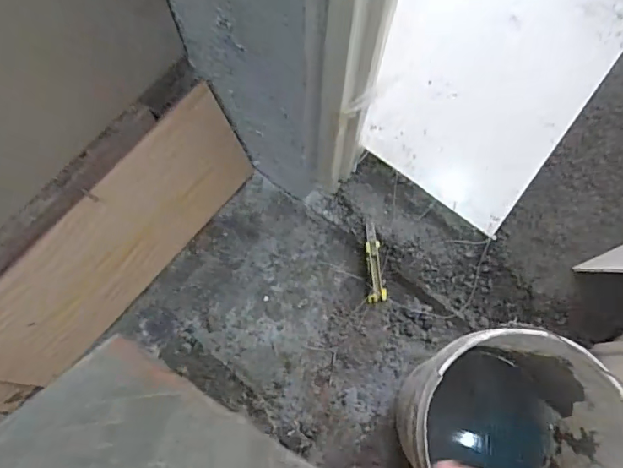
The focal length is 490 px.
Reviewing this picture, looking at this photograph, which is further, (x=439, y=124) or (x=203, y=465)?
(x=439, y=124)

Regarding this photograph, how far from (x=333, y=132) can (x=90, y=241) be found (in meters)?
0.45

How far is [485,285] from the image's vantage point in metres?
0.97

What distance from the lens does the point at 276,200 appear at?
3.545ft

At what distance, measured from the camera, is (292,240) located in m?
1.06

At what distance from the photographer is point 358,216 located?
3.358ft

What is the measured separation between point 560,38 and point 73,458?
45.97 inches

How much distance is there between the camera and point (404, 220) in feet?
3.29

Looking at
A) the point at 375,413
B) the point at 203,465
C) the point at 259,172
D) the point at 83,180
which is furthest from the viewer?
the point at 259,172

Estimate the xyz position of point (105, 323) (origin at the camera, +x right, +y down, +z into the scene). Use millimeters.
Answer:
(-414, 179, 986)

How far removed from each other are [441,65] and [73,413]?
3.057 ft

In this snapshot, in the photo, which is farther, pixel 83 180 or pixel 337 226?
pixel 337 226

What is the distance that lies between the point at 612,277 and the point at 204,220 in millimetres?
809

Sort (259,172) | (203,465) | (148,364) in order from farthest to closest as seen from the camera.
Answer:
(259,172)
(148,364)
(203,465)

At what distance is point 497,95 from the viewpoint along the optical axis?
103.8cm

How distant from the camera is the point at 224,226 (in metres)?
1.06

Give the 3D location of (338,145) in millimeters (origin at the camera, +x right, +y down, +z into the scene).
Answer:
(47, -152, 841)

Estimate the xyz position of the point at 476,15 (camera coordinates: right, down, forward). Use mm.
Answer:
(356, -471, 1056)

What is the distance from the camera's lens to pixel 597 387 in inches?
28.75

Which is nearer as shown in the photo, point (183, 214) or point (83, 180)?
point (83, 180)

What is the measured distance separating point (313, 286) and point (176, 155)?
390 millimetres

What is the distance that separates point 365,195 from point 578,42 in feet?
1.92

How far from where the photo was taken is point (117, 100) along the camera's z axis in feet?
2.45
